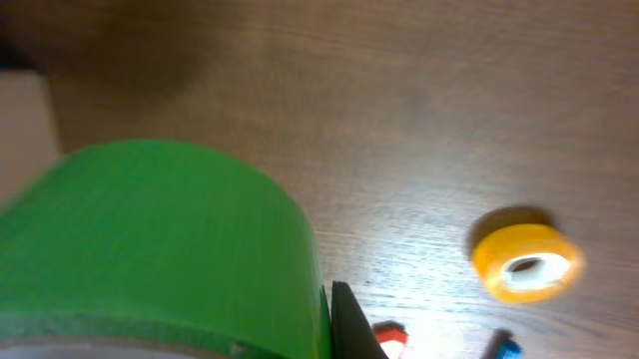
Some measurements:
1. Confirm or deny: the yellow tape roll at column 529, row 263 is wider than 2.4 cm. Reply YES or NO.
YES
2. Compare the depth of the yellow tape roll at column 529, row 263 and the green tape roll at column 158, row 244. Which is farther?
the yellow tape roll
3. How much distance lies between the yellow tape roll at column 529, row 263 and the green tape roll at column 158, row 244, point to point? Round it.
24 cm
